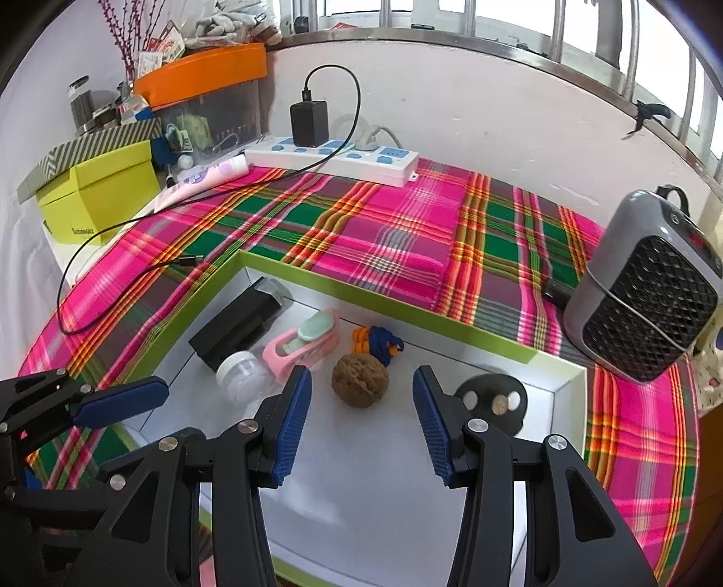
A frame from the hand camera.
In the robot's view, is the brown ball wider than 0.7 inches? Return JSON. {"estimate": true}
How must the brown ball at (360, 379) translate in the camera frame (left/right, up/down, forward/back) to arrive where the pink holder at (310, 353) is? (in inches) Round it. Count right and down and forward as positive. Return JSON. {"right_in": -1, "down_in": 0, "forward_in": 1}
